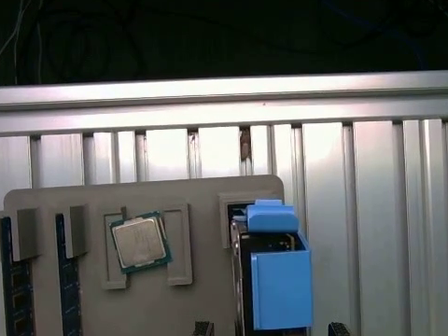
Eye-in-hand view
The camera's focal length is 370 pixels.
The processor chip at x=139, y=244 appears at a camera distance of ten inches.
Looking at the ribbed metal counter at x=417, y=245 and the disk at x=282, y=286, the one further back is the ribbed metal counter.
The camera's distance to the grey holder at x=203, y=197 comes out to eleven inches.
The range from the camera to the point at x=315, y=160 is eleven inches.
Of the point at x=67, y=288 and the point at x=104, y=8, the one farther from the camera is the point at x=104, y=8.
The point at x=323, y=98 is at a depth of eleven inches.
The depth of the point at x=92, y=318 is eleven inches.
